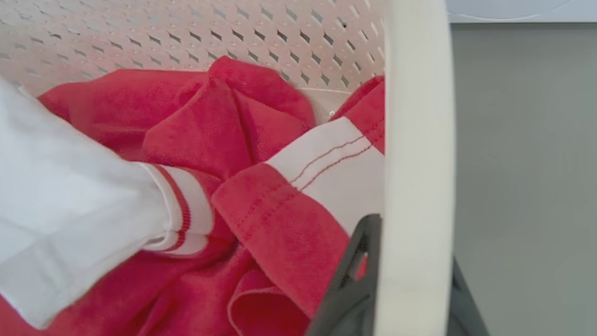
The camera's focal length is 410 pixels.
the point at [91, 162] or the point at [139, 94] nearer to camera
the point at [91, 162]

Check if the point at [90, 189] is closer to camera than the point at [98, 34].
yes

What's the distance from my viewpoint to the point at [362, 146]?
around 137 mm

